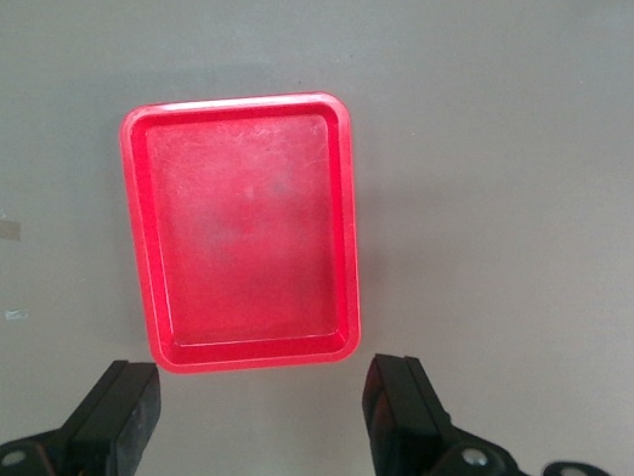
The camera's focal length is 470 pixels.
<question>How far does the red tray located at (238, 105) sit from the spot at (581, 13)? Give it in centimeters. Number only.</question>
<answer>41.6</answer>
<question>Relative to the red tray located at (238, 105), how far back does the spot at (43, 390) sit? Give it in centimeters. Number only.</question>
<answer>8.9</answer>
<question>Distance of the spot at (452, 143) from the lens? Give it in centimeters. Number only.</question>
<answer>57.8</answer>
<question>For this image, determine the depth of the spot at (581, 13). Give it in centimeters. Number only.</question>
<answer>55.1</answer>
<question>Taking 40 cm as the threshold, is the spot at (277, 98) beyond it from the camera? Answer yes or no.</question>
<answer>Yes</answer>
